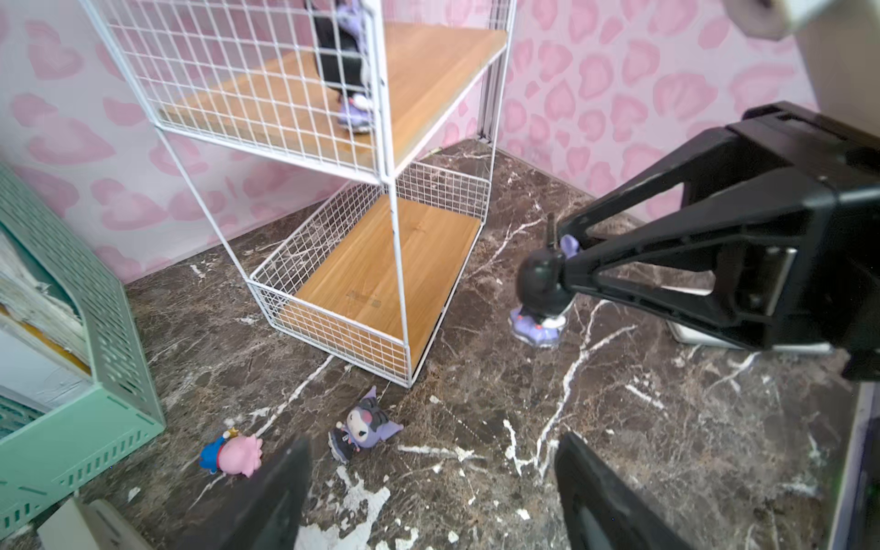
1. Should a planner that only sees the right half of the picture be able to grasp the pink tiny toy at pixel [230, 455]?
No.
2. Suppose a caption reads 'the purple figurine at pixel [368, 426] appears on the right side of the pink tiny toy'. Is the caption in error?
No.
